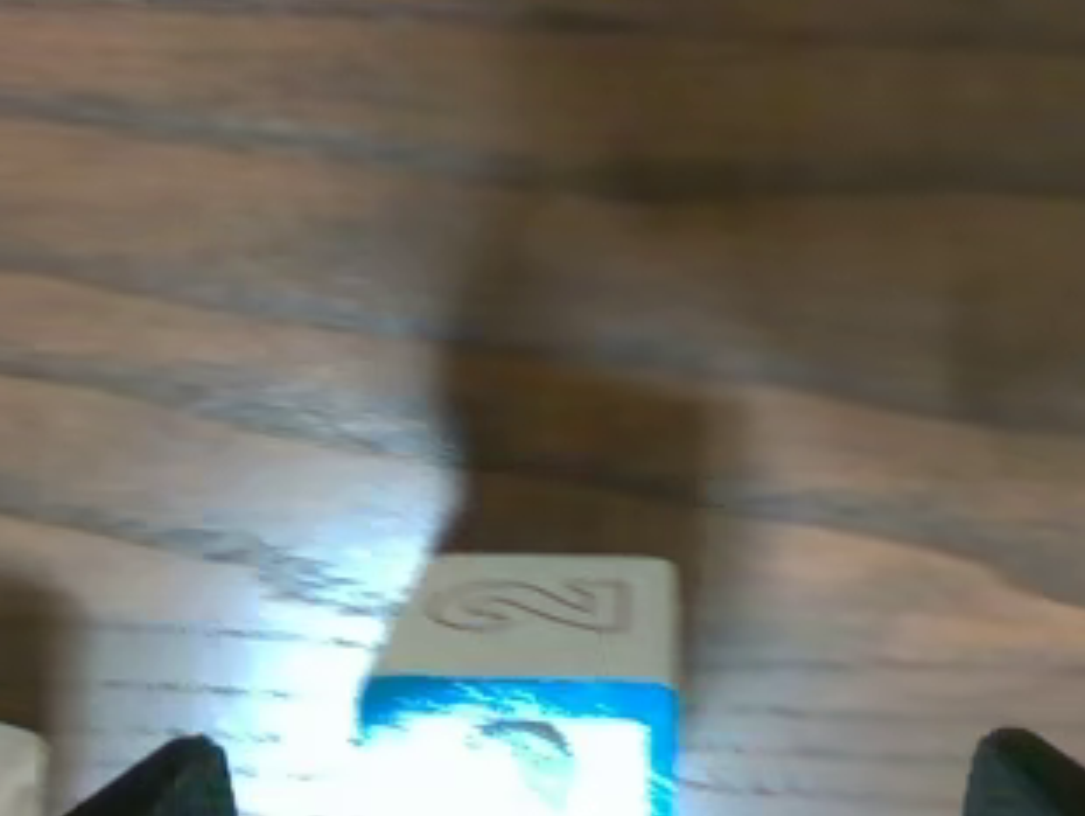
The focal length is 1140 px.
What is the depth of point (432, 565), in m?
0.13
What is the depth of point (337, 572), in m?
0.14
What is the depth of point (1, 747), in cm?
13.8
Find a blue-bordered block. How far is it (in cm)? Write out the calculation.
Location: (519, 702)
Endpoints: (362, 740), (677, 740)
Apparent span = 677 - 362 = 315 px
Actual span ~ 2.9 cm
Distance from the camera = focal length * actual span / apparent span = 1140 * 2.9 / 315 = 10.5 cm
